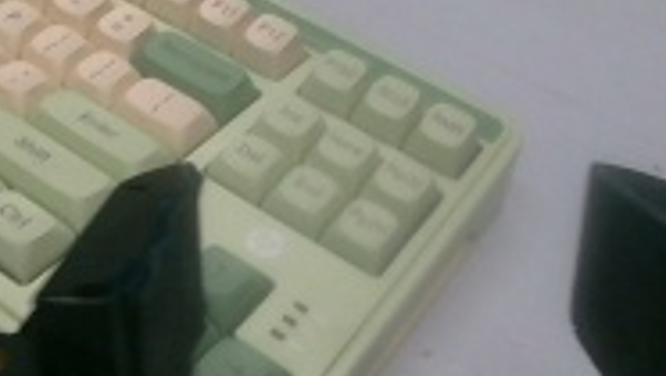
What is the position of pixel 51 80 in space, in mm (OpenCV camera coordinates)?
(-82, -31, 227)

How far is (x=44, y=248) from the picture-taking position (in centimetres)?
18.8

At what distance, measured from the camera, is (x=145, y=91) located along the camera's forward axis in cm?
22.7

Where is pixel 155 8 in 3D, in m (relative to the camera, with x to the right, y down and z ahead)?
(-0.059, -0.060, 0.261)

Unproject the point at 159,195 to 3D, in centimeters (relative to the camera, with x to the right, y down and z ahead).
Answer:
(-2.1, 0.1, 9.3)

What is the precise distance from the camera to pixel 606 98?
0.337 m

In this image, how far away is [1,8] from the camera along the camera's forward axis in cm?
24.4

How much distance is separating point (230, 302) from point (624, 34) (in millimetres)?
279

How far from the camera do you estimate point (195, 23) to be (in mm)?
256

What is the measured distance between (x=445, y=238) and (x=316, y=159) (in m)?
0.042

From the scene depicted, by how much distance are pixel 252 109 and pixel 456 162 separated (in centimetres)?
6.4

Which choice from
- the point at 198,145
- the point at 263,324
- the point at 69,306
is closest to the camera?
the point at 69,306

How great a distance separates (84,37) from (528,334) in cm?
16.6

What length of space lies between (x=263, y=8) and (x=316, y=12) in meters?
0.067

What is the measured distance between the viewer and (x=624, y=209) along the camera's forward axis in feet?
0.304

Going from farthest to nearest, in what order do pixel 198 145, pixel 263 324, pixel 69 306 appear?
pixel 198 145 → pixel 263 324 → pixel 69 306

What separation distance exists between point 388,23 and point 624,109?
0.355ft

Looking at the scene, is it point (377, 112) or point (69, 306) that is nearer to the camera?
point (69, 306)

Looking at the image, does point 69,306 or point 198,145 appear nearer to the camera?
point 69,306

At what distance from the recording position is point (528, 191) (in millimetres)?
282

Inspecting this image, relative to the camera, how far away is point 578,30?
14.78 inches

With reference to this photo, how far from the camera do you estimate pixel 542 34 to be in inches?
14.36
